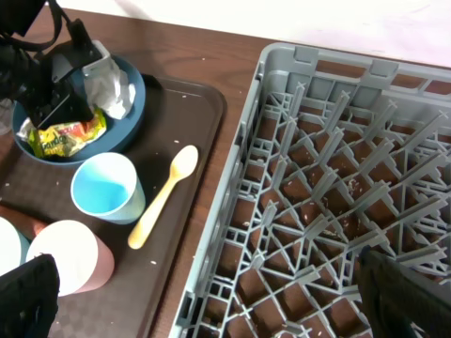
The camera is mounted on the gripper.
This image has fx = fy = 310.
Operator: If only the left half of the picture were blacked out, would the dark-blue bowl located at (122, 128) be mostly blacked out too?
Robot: Yes.
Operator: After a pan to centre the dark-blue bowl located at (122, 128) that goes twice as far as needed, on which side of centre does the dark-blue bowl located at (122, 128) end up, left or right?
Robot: Right.
